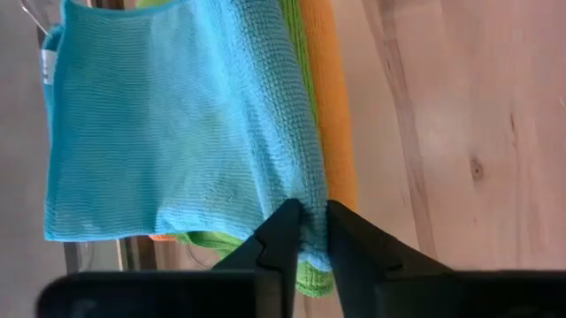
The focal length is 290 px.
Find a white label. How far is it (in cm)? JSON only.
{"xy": [48, 54], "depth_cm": 17.3}
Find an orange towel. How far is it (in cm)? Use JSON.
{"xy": [323, 44], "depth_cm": 12.7}
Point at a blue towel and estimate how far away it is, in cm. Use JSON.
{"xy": [186, 147], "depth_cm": 17.2}
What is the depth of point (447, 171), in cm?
20.9
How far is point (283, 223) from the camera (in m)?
0.08
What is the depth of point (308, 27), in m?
0.12
